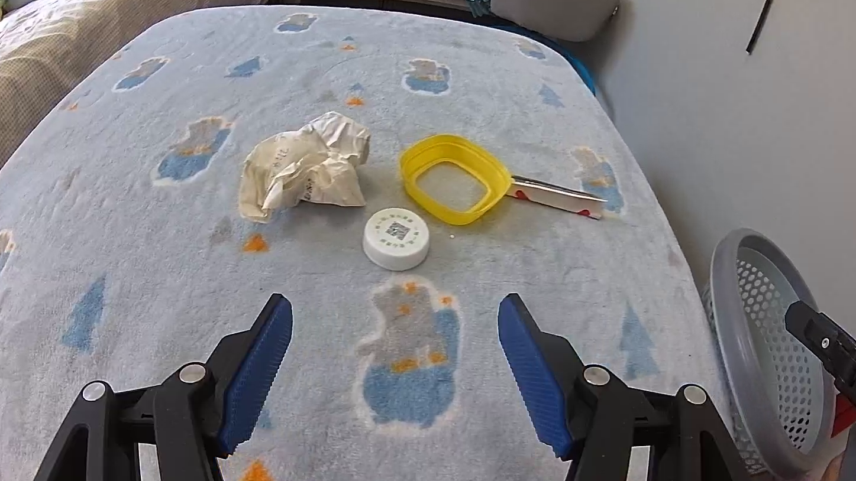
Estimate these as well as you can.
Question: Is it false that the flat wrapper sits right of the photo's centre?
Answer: no

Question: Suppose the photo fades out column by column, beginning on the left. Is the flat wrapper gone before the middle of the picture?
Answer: no

